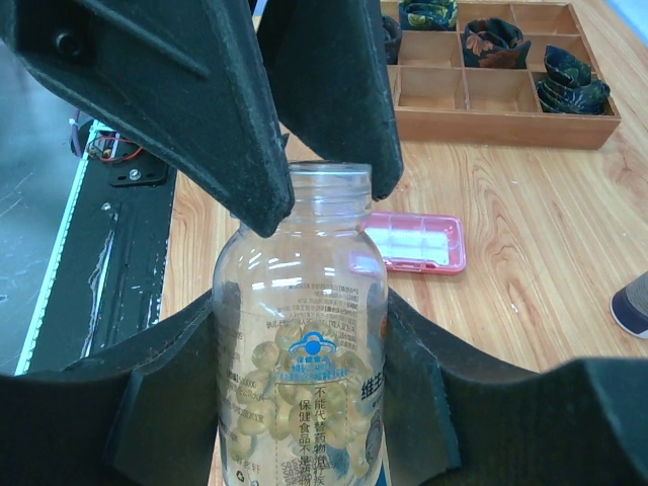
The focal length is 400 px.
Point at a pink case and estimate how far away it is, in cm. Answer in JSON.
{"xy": [421, 243], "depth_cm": 41.7}
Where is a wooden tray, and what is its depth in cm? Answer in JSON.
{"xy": [447, 101], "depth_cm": 54.5}
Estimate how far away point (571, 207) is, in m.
0.45
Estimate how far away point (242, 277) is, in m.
0.10
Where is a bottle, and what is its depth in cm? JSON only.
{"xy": [300, 293], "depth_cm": 9.2}
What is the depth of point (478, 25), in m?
0.53
